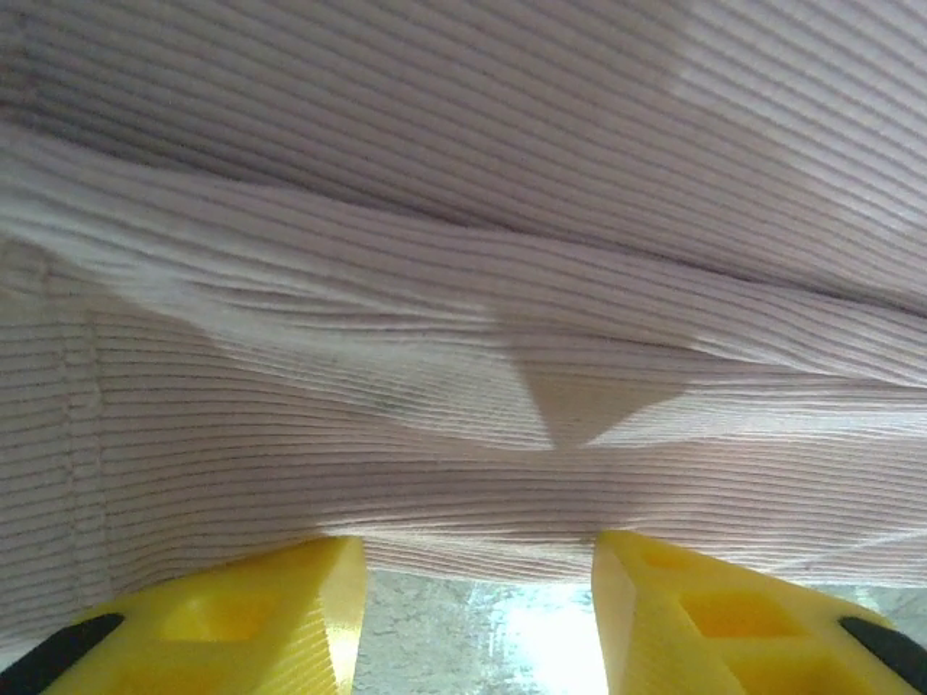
In the camera picture, the jaws need to travel toward the striped cloth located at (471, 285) by going up.
